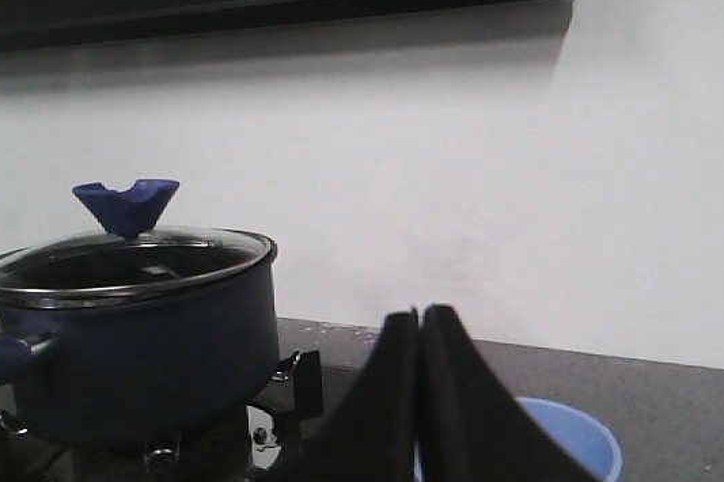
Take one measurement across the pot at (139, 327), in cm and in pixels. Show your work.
Physical size: about 14.5 cm
Edge pixels: (126, 191), (133, 442)
Size in pixels = sqrt((133 - 126)^2 + (442 - 191)^2) = 251 px
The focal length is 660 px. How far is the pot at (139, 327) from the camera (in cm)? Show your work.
Depth = focal length * physical size / size in pixels = 660 * 14.5 / 251 = 38.1 cm
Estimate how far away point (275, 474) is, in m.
0.068
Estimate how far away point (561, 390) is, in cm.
52.6
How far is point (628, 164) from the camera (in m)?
0.546
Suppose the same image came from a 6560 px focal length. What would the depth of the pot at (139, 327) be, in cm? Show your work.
Depth = focal length * physical size / size in pixels = 6560 * 14.5 / 251 = 379.0 cm
